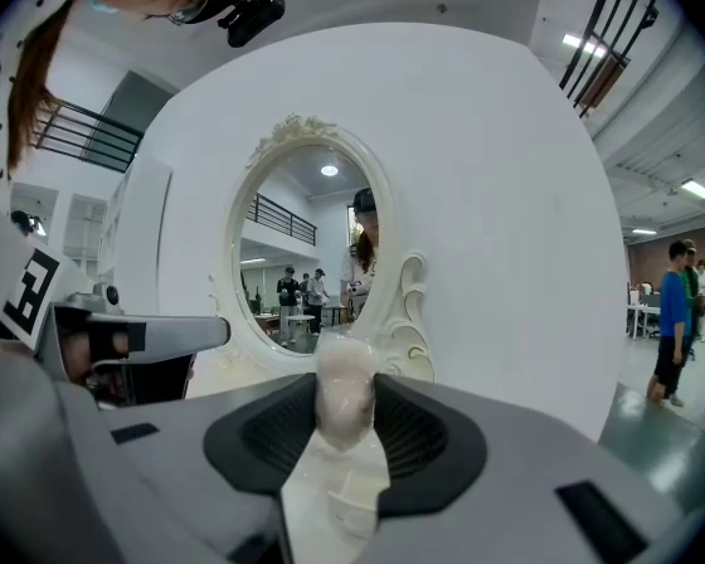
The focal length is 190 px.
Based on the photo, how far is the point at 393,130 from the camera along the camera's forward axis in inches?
14.91

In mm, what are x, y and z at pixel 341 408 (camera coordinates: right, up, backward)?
(-6, -73, -99)

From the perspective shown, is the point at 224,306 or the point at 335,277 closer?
the point at 335,277

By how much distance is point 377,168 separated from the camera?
35.8 centimetres

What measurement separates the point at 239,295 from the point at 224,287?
50 millimetres

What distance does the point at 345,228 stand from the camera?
426 mm

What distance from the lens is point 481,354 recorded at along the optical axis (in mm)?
322

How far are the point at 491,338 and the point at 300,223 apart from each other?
19.94 inches

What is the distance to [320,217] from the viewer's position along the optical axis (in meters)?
0.452

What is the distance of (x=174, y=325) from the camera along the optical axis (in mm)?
100

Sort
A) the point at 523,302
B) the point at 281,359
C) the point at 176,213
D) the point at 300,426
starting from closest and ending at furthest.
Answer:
the point at 300,426, the point at 523,302, the point at 281,359, the point at 176,213

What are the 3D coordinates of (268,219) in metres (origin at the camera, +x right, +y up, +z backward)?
(-0.240, 0.180, -0.505)

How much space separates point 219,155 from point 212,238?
361mm

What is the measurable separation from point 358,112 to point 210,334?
1.882 feet

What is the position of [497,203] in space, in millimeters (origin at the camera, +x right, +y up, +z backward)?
(299, 160, -322)

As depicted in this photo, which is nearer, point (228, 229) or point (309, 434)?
point (309, 434)

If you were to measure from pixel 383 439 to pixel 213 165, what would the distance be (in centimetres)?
96.2

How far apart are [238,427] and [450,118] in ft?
1.958

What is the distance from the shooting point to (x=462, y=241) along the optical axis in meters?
0.340

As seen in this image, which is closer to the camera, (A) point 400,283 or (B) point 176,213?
(A) point 400,283

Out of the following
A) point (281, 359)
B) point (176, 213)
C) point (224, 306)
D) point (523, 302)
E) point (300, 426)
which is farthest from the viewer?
point (176, 213)

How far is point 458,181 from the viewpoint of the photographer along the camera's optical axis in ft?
1.123

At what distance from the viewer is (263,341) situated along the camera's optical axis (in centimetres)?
47.3
